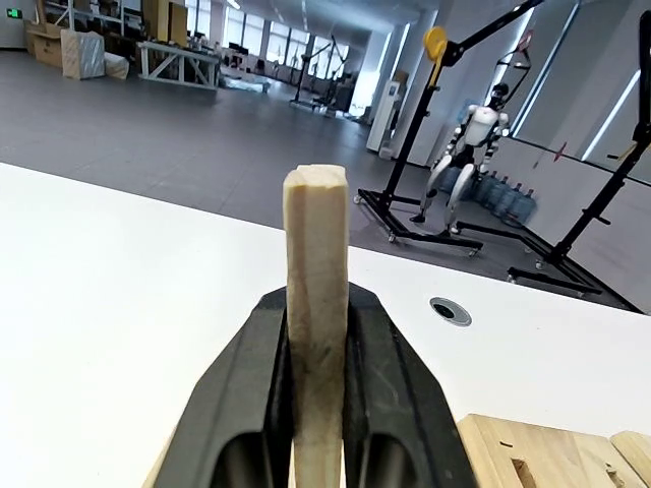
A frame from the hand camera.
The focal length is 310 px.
Distance of the crossbar at 316,267 from the lens (inches)?
Answer:
2.5
So how far away from us is the point at 505,440 in this picture (inches)?
Answer:
9.5
how far is the point at 622,414 from the crossbar at 316,267 in real life
I need it in inches.
Answer:
18.5
distance camera the point at 58,203
I need it in inches.
Answer:
15.6
